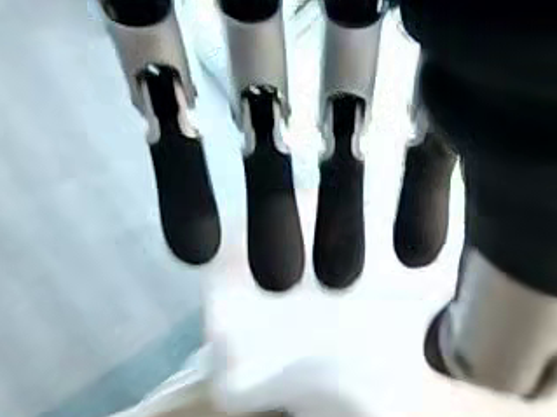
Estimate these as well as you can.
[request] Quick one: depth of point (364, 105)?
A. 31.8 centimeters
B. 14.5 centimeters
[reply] B. 14.5 centimeters
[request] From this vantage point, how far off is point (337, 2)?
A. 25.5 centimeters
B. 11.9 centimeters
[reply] B. 11.9 centimeters
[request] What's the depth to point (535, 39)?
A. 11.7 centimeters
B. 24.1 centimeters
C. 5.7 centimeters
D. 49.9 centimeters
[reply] C. 5.7 centimeters
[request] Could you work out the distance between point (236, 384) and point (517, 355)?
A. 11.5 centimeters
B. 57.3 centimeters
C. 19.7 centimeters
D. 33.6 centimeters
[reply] A. 11.5 centimeters
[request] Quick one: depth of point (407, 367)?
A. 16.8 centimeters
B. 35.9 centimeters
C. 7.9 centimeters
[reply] A. 16.8 centimeters
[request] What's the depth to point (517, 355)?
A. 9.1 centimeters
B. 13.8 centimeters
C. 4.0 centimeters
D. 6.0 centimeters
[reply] A. 9.1 centimeters
